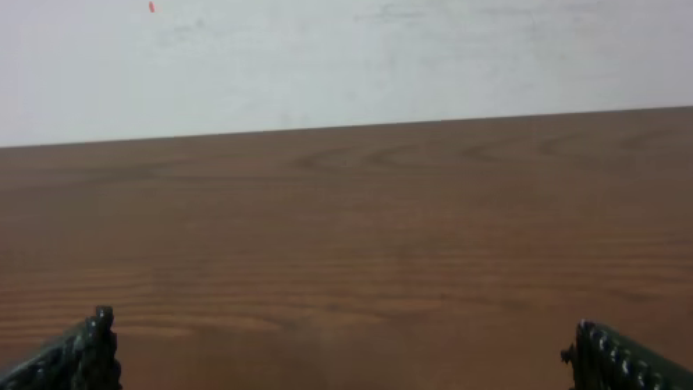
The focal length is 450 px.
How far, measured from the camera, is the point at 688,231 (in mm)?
394

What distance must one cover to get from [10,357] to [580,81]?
68.6cm

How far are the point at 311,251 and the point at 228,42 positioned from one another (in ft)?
1.02

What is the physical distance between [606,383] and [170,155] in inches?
22.02

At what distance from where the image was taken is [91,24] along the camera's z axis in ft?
1.77

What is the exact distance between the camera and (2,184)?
523mm

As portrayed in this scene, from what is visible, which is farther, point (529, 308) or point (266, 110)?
point (266, 110)

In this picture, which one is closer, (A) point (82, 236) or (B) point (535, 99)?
(A) point (82, 236)

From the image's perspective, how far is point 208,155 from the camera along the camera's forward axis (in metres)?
0.56

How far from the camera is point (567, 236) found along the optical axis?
1.300ft

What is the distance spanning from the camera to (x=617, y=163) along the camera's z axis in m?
0.50

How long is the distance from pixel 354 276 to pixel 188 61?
1.214 ft

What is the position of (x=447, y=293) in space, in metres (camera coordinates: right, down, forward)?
(0.077, 0.075, 0.345)

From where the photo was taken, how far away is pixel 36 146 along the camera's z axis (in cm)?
61.1

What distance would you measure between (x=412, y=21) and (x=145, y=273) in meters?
0.42

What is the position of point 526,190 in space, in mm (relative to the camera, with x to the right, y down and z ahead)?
(187, -5, 465)

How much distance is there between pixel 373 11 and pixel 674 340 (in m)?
0.45

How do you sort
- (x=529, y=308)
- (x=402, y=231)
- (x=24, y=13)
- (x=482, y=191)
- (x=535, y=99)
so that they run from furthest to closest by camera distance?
(x=535, y=99), (x=24, y=13), (x=482, y=191), (x=402, y=231), (x=529, y=308)

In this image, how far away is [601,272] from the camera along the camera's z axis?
0.36m

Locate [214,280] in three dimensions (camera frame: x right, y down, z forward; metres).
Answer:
(-0.106, 0.069, 0.369)

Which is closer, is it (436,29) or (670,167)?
(670,167)

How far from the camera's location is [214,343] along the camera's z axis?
1.033 feet

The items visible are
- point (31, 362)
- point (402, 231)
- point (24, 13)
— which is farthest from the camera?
point (24, 13)
